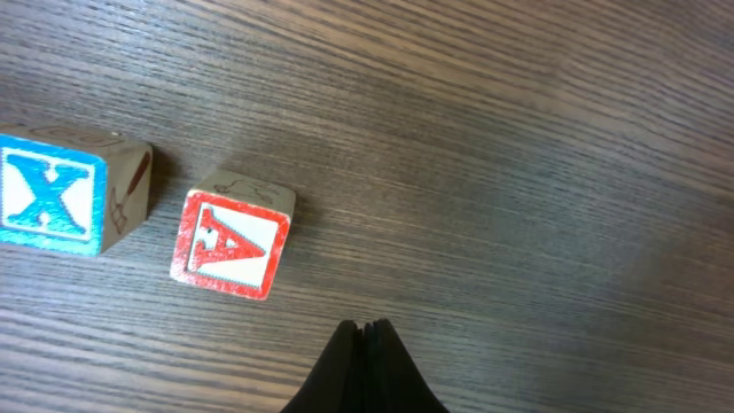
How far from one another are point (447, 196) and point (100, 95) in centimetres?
12.5

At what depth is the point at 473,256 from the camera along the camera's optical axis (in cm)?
15.5

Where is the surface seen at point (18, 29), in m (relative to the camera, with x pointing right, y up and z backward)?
(-0.105, 0.054, -0.112)

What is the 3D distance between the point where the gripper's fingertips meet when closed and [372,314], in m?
0.06

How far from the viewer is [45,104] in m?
0.12

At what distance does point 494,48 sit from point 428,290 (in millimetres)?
97

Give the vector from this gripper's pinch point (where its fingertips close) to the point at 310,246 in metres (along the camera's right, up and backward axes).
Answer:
(-0.021, 0.019, -0.049)

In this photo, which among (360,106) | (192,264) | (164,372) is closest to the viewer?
(192,264)

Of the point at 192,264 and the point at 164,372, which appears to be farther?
the point at 164,372

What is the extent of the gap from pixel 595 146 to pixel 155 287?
181 mm

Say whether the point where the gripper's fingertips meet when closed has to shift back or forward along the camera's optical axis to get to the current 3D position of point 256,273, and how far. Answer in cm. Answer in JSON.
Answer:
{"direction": "forward", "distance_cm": 1.7}

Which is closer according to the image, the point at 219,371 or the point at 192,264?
the point at 192,264

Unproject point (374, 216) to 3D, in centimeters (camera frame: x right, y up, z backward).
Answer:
(0.3, -0.3, -14.4)

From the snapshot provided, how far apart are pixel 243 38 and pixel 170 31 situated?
23mm

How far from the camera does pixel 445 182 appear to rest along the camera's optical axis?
144 millimetres

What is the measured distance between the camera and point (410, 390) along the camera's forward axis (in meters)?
0.06

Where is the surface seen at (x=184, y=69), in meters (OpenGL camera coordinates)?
(-0.060, 0.045, -0.121)

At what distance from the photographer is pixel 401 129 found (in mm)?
136

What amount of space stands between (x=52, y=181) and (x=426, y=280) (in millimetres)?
128

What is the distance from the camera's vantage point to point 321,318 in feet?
0.51

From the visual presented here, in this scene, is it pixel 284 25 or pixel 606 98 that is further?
pixel 606 98

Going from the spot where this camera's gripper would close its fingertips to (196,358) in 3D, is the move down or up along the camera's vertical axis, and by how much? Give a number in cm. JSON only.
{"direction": "down", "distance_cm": 2.8}

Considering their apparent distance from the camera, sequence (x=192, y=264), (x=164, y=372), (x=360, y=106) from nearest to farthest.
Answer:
1. (x=192, y=264)
2. (x=360, y=106)
3. (x=164, y=372)

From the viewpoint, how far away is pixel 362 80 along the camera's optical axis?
0.424 feet

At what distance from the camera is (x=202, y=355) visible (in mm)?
152

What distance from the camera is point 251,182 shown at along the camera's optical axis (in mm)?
126
